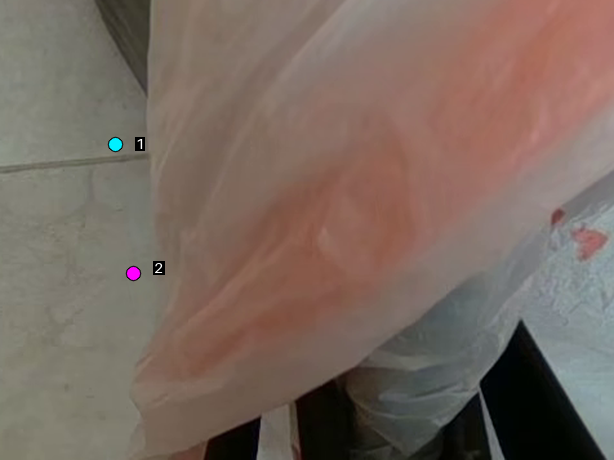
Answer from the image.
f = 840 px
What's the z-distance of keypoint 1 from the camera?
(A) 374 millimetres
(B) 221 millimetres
A
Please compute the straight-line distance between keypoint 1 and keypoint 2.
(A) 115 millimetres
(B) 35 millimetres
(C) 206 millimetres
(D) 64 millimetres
D
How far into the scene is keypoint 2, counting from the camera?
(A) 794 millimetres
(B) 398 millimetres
B
